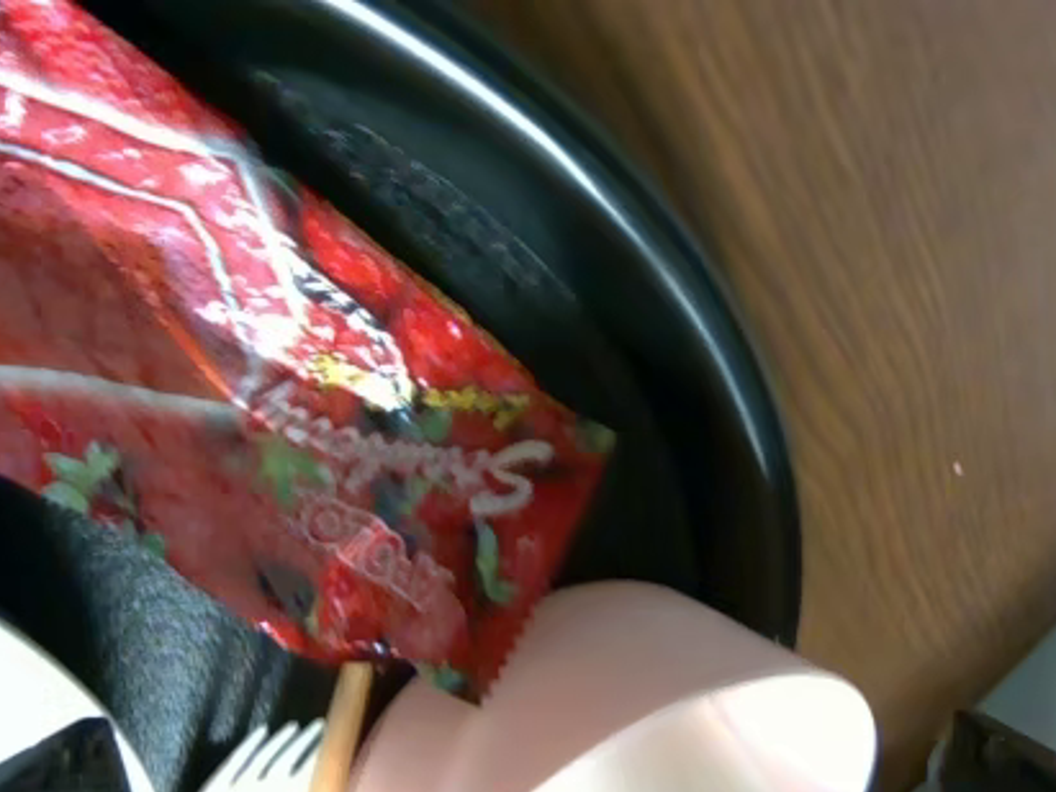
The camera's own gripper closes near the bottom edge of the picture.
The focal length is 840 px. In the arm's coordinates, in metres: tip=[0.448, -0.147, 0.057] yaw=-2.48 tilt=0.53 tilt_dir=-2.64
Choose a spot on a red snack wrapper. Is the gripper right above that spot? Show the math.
Red snack wrapper: at (178, 351)
Where the gripper would land: (386, 555)
Offset right in the picture ≈ -0.022 m
Offset up in the picture ≈ 0.036 m
Picture right, in the arm's axes = (cos(yaw), sin(yaw)) = (cos(-2.48), sin(-2.48)) = (-0.789, -0.614)
Picture up, in the arm's axes = (-sin(yaw), cos(yaw)) = (0.614, -0.789)
Move = offset right × picture right + offset up × picture up = -0.022 × (-0.789, -0.614) + 0.036 × (0.614, -0.789) = (0.039, -0.015) m
New position = tip + move = (0.448, -0.147) + (0.039, -0.015) = (0.487, -0.162) m
Length of the move = √(0.039² + (-0.015)²) = 0.042 m
Lined up (within 0.02 m)? 0.042 ≥ 0.02, so no
